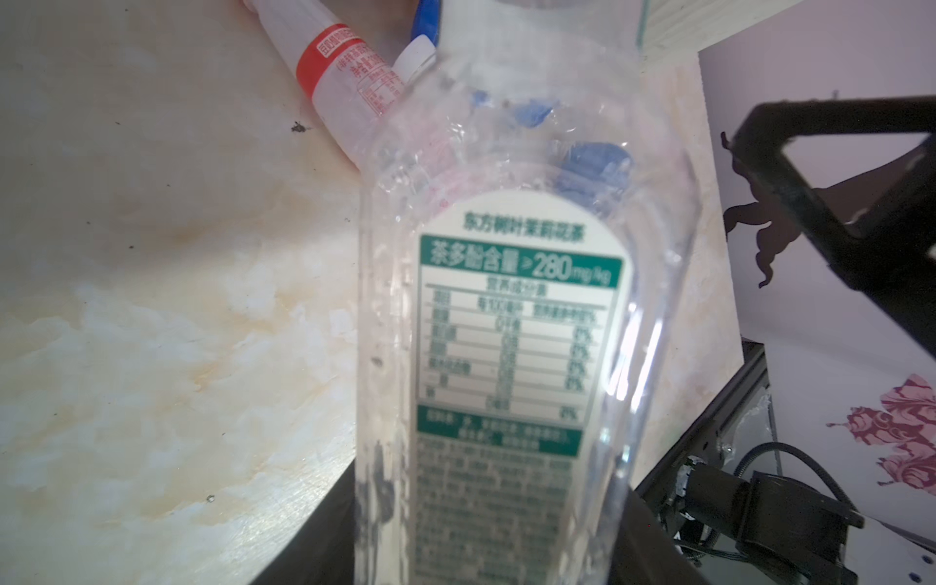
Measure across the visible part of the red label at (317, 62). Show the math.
True size ≈ 4.0 cm
Edges: (299, 83), (349, 28)
Size in the image = √((349 - 299)² + (83 - 28)²) = 74 px
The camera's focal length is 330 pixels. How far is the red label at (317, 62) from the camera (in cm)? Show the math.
Distance from the camera = focal length · true size / size in the image = 330 · 4.0 / 74 = 17.8 cm
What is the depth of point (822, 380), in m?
0.533
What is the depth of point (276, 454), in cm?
19.7
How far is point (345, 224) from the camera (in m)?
0.220
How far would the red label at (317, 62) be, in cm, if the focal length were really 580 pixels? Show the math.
Distance from the camera = focal length · true size / size in the image = 580 · 4.0 / 74 = 31.4 cm
